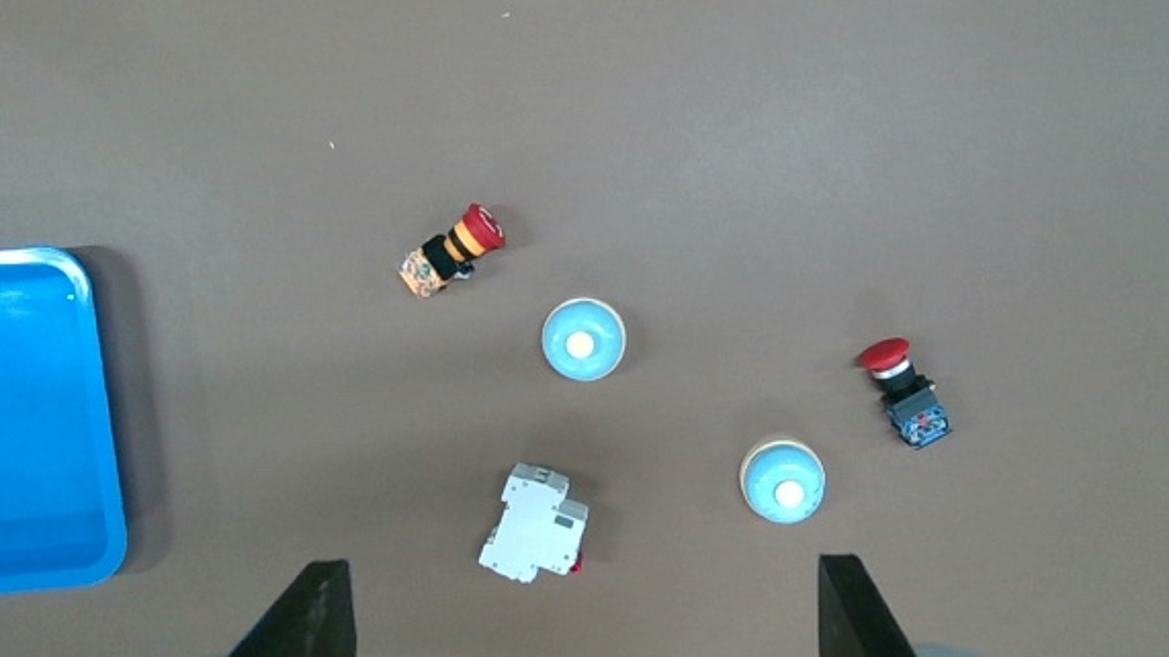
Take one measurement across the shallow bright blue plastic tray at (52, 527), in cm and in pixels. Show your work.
Physical size: about 26.1 cm
Edges: (52, 248), (52, 586)
Apparent size = 586 - 248 = 338 px
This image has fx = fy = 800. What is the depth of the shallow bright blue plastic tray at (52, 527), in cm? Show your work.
Depth = focal length * physical size / apparent size = 800 * 26.1 / 338 = 61.8 cm
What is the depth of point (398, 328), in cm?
61.9
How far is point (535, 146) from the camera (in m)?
0.607
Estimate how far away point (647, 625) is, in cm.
63.1
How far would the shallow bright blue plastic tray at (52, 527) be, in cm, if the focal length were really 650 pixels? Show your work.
Depth = focal length * physical size / apparent size = 650 * 26.1 / 338 = 50.2 cm
